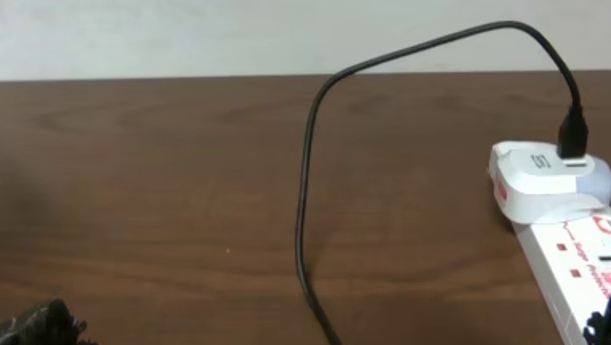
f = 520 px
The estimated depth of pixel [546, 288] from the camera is 30.0 cm.
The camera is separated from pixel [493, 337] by 28.4 cm.
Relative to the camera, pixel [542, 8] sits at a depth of 56.0 cm.
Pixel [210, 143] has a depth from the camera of 48.6 cm.
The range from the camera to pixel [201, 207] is 40.5 cm.
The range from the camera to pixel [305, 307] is 31.5 cm.
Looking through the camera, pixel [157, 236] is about 38.0 cm away.
